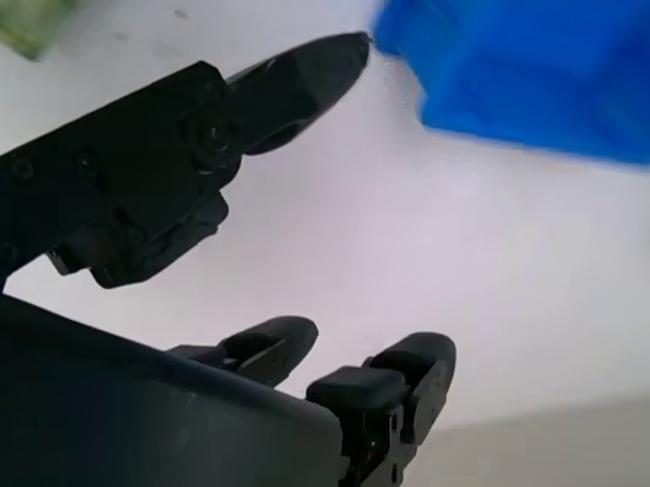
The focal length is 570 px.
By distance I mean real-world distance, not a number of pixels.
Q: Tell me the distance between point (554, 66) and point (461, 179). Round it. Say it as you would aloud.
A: Nine centimetres
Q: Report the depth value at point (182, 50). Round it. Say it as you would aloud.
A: Twenty-seven centimetres
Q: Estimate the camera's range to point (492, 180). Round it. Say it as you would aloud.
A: Thirty-nine centimetres
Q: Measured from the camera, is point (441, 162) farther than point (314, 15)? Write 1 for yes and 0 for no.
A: 1
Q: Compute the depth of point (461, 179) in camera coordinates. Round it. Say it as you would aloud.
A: Thirty-nine centimetres
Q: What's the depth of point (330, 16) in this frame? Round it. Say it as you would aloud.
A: Twenty-eight centimetres
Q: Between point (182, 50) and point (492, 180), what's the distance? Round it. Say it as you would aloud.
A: Twenty-two centimetres
